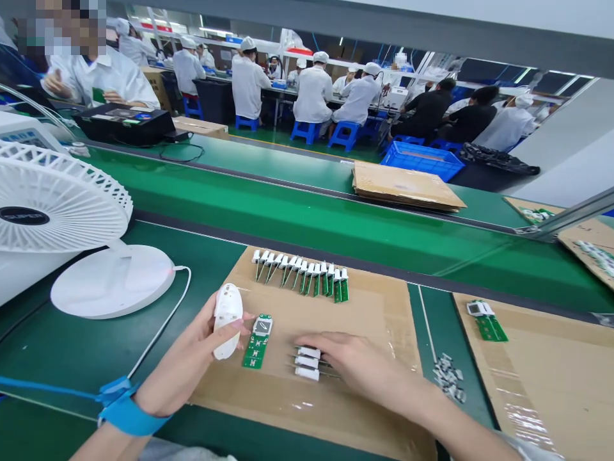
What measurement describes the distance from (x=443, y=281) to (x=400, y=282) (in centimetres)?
11.2

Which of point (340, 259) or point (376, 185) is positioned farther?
point (376, 185)

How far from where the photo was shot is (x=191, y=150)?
2.666ft

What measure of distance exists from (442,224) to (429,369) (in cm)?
61.7

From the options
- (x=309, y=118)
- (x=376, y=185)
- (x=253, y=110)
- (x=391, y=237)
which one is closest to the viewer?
(x=391, y=237)

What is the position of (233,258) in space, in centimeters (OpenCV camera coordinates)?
(-15.8, 8.1, 42.0)

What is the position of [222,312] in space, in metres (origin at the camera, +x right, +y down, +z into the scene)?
(-0.123, 0.157, 0.283)

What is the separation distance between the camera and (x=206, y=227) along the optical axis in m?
0.47

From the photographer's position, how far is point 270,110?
12.721ft

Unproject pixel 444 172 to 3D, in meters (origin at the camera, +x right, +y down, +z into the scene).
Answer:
(1.176, -0.653, 1.782)

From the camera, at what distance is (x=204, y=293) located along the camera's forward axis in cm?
36.2

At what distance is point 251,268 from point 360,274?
0.765ft

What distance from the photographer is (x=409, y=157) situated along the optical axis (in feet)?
5.53

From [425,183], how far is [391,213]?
0.20m

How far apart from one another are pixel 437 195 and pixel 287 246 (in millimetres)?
579

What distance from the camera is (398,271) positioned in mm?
473

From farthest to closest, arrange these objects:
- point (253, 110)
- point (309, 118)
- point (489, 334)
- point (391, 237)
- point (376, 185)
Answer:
1. point (253, 110)
2. point (309, 118)
3. point (376, 185)
4. point (391, 237)
5. point (489, 334)

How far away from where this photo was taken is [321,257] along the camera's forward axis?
475 mm

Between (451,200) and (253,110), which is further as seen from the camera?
(253,110)

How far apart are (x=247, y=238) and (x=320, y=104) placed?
10.789 feet

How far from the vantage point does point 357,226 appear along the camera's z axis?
1.967ft

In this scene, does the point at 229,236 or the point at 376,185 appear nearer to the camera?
the point at 229,236

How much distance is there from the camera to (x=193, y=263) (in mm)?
402
